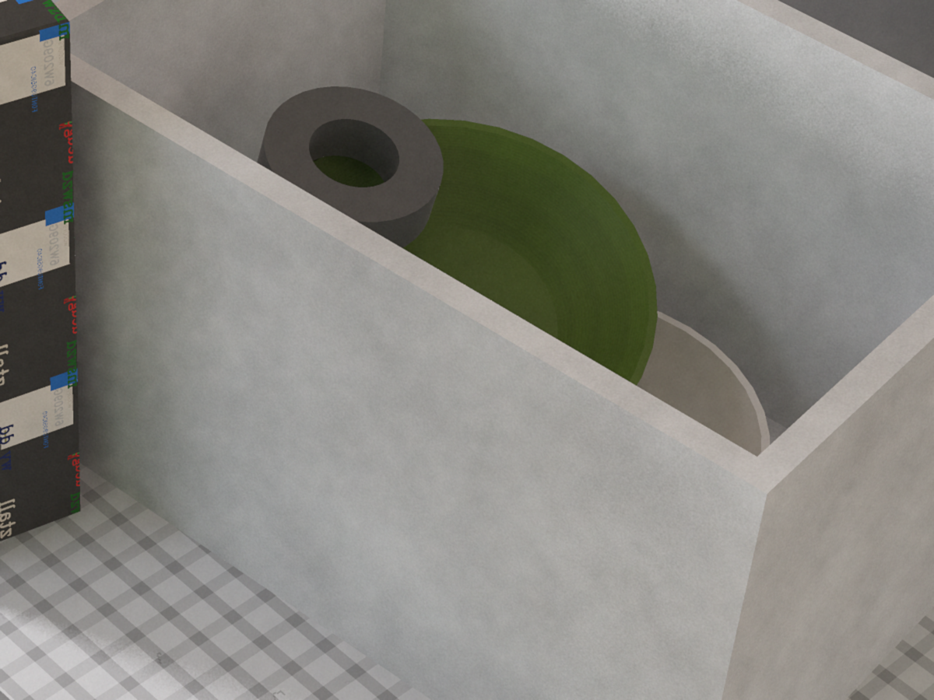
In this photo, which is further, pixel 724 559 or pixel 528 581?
pixel 528 581

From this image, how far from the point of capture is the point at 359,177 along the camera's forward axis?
3.173 feet

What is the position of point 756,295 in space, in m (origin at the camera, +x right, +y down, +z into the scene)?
(0.105, -0.020, 0.980)

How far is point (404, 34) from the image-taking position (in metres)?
1.031

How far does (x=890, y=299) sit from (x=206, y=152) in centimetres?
25.6

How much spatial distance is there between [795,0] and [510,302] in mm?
322

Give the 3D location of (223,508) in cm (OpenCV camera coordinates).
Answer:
(-8.3, 5.4, 92.0)

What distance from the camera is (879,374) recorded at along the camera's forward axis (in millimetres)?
780

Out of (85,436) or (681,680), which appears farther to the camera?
(85,436)

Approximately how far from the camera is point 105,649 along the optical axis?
35.53 inches

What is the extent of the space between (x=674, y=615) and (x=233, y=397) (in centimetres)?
17.6

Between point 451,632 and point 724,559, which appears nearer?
point 724,559

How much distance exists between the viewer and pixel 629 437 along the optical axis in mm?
765

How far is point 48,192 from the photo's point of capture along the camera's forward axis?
33.25 inches

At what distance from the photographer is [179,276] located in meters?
0.868

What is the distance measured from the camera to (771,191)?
0.949 m

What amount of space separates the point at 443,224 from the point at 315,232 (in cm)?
16.9

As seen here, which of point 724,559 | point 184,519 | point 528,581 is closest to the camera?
point 724,559

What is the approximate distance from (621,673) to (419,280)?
0.450 feet

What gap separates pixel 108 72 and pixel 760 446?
0.259m

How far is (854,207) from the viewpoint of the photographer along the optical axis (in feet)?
3.044

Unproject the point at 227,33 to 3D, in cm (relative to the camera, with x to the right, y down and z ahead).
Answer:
(-8.5, -11.2, 95.3)

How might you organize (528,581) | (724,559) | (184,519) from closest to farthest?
(724,559), (528,581), (184,519)
